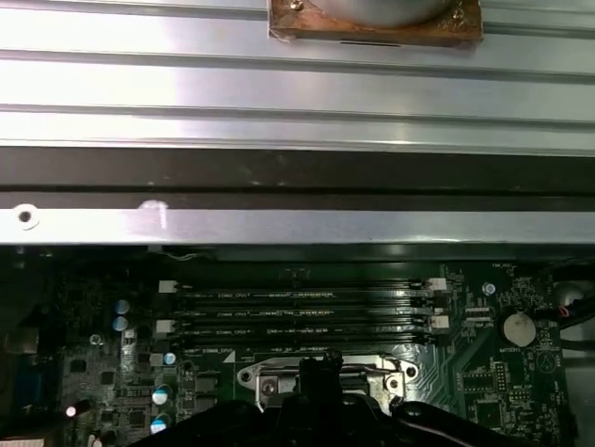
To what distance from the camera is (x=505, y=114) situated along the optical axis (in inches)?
10.91

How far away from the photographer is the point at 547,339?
8.94 inches

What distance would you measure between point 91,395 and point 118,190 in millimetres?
180

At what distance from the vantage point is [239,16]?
274mm

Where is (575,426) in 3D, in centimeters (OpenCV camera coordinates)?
(16.3, 11.9, 21.5)

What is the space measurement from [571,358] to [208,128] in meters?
0.286

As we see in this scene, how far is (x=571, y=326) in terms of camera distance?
0.789 ft

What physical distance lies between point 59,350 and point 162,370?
0.057 metres

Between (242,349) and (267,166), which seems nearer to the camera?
(267,166)

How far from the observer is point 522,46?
0.289 m

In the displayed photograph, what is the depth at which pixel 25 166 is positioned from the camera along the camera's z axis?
69mm

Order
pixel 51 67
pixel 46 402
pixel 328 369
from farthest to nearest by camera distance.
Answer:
pixel 51 67
pixel 46 402
pixel 328 369

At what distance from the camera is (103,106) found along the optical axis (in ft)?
0.796

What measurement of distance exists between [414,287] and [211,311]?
0.119 m

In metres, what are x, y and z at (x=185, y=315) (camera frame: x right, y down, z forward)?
(-0.063, 0.052, 0.207)

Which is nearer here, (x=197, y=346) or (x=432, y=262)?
(x=197, y=346)

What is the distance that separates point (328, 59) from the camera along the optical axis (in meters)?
0.274

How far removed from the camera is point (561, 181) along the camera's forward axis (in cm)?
7.8

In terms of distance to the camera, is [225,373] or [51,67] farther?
[51,67]

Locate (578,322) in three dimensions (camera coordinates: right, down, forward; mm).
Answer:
(183, 64, 240)

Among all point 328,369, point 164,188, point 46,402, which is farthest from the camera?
point 46,402

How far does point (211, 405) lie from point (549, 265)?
222mm

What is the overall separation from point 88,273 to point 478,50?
1.031 ft
